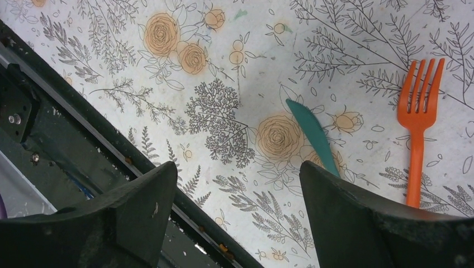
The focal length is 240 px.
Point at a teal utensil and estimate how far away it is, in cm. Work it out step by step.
Position in the image: (310, 125)
Endpoints: (295, 101), (339, 173)
Size in the image = sqrt((339 - 295)**2 + (173 - 101)**2) = 84 px
True size ~ 6.7 cm
Distance = focal length * true size / size in the image = 240 * 6.7 / 84 = 19.1 cm
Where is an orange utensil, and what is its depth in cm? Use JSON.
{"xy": [417, 115], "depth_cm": 16.7}
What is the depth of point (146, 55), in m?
0.237
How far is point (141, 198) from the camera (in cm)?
9.7
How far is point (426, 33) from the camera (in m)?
0.160
